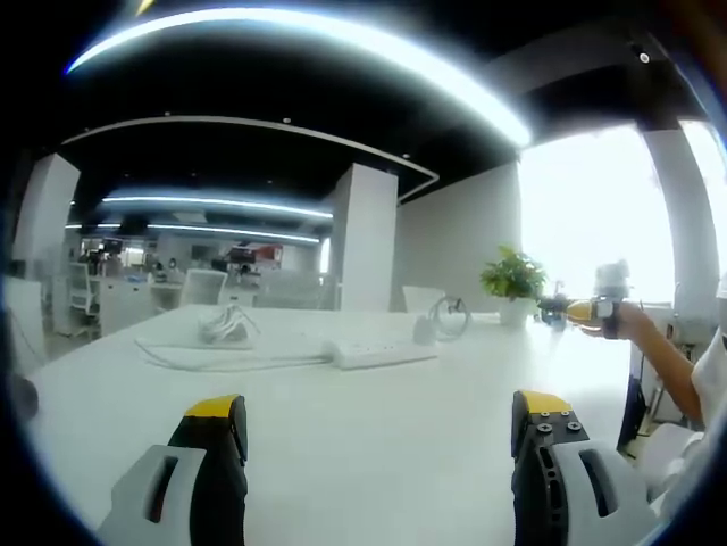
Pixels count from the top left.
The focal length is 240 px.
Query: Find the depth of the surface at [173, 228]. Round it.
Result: I'd estimate 3.8 meters.
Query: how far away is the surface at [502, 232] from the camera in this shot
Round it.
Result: Roughly 2.5 meters.
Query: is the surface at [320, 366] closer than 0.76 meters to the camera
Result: Yes
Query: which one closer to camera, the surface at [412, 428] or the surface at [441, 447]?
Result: The surface at [441, 447] is closer.
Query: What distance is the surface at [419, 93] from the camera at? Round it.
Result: Roughly 1.8 meters.
